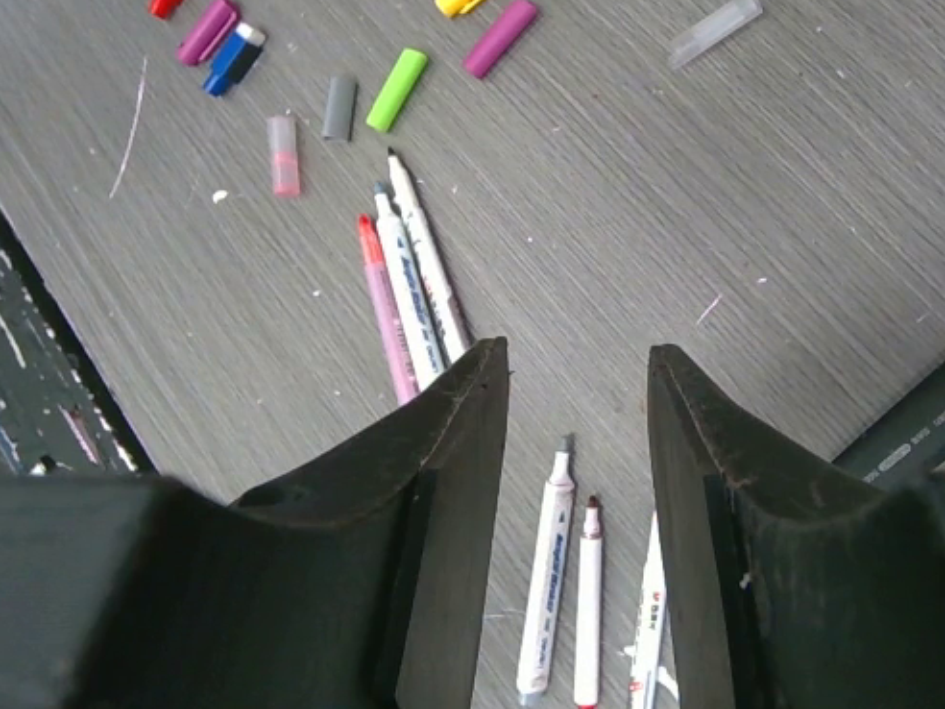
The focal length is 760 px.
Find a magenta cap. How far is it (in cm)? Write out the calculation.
Position in the image: (513, 20)
Opposite edges: (469, 72), (529, 2)
Size in the image = √((529 - 469)² + (72 - 2)²) = 92 px
Physical size ≈ 4.2 cm
Distance from the camera = focal length · physical size / size in the image = 760 · 4.2 / 92 = 34.7 cm
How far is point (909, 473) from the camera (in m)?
0.277
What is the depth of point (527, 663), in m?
0.312
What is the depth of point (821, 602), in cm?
4.9
